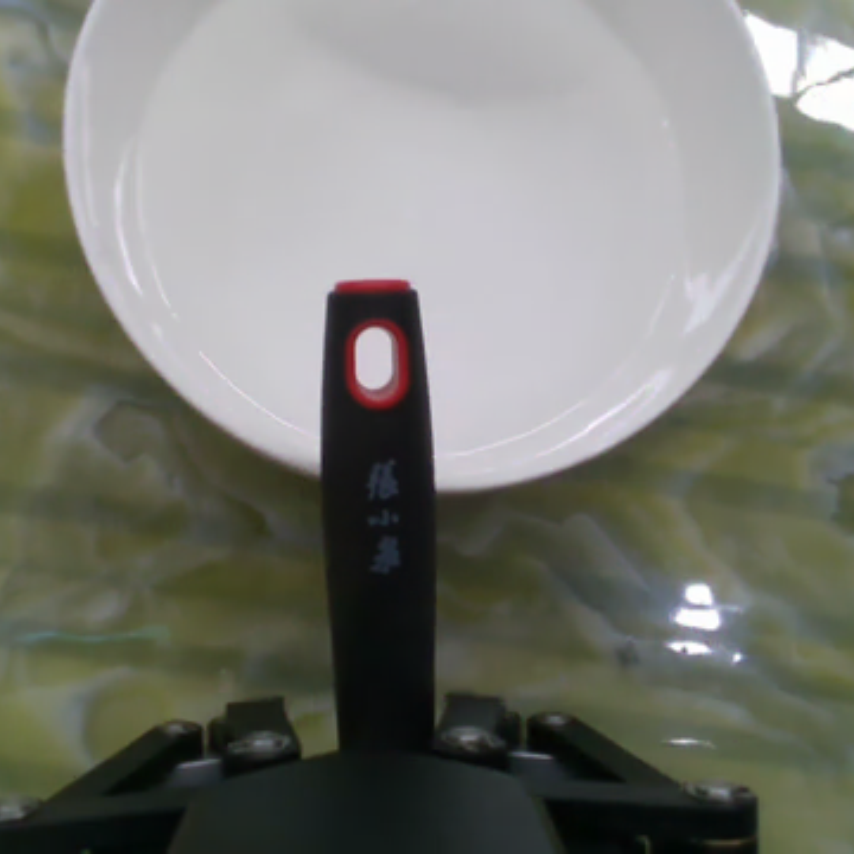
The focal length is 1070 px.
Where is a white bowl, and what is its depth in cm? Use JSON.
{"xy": [508, 153], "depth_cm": 33.8}
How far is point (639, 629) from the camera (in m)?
0.34
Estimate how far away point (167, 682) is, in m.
0.33
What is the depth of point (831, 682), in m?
0.35
